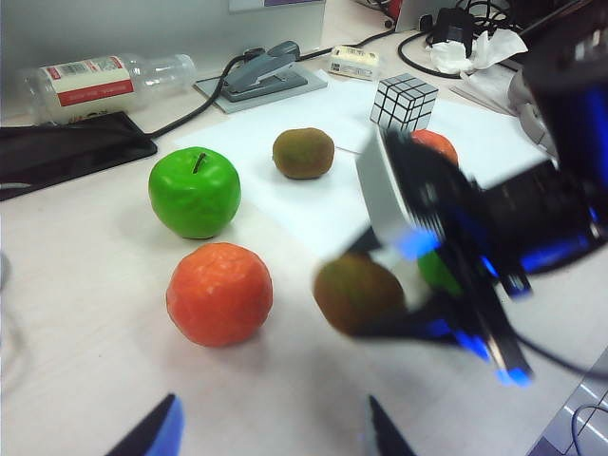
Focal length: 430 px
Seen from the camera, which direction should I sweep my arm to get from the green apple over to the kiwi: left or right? right
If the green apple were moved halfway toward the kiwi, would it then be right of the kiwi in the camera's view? no
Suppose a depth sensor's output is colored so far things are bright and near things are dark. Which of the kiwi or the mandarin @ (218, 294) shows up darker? the mandarin
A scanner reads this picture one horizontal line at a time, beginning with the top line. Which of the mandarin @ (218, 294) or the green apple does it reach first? the green apple
